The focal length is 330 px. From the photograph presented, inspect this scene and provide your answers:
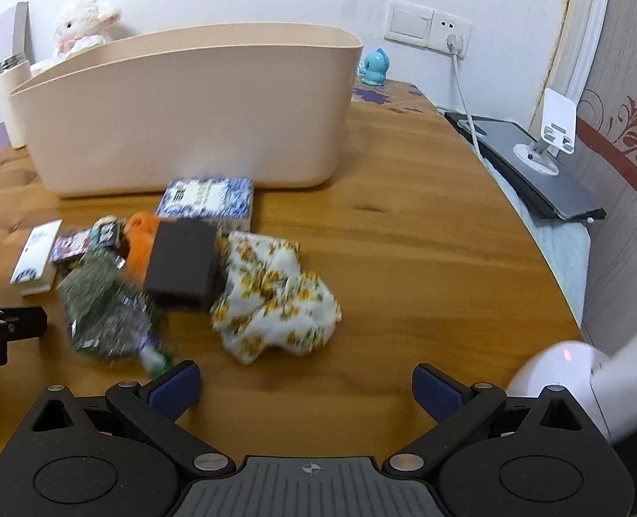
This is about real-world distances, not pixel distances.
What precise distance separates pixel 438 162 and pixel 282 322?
280 mm

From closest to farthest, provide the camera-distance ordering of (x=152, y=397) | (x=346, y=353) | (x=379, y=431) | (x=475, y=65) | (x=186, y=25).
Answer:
(x=152, y=397) < (x=379, y=431) < (x=346, y=353) < (x=186, y=25) < (x=475, y=65)

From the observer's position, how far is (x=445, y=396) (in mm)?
100

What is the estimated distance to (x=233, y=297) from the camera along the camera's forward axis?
15.4 cm

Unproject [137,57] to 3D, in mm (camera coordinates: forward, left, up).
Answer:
(158, 111, 130)

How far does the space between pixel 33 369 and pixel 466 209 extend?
353 millimetres

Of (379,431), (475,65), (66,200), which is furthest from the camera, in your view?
(475,65)

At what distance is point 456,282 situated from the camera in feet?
0.70

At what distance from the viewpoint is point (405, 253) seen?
8.93 inches

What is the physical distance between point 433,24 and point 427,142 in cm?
36.6

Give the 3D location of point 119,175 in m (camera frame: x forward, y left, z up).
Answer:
(0.226, 0.158, 0.070)

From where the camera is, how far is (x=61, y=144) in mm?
193

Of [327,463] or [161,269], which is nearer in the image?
[327,463]

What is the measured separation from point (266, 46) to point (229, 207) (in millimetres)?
106

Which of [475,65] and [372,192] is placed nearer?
[372,192]

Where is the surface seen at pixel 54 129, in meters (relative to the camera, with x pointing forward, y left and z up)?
(0.181, 0.201, 0.106)

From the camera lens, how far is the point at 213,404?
140 mm

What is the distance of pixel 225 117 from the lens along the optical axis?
202 mm

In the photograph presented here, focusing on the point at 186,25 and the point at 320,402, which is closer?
the point at 320,402

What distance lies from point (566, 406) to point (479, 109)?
0.76m

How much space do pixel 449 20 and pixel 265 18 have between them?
1.178ft

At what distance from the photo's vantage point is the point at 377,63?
0.51 m

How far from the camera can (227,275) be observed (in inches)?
6.42
